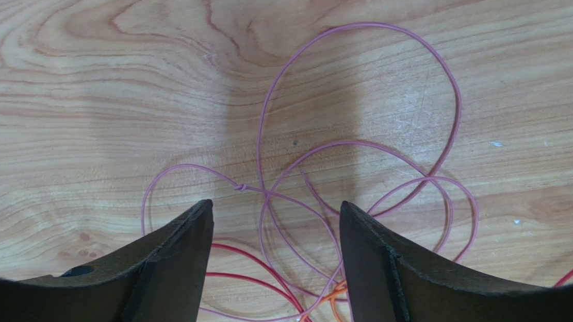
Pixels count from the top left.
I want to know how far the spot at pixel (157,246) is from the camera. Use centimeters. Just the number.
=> 9.1
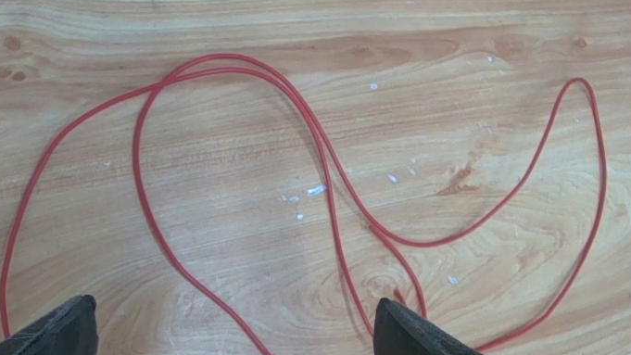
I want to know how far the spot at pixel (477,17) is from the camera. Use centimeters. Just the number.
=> 30.4
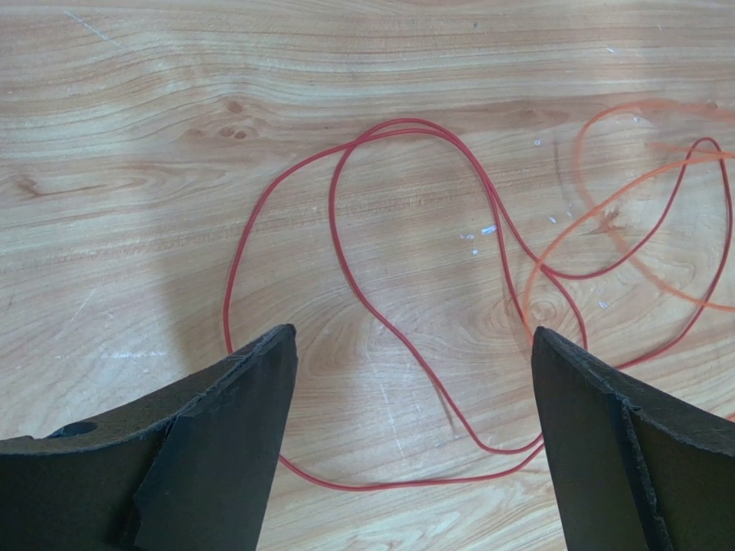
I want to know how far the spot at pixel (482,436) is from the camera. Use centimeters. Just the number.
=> 23.5
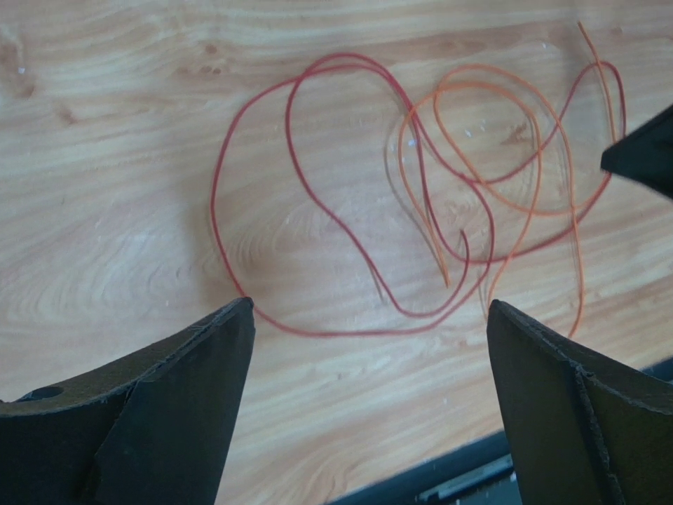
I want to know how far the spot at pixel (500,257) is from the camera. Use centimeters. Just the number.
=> 30.4
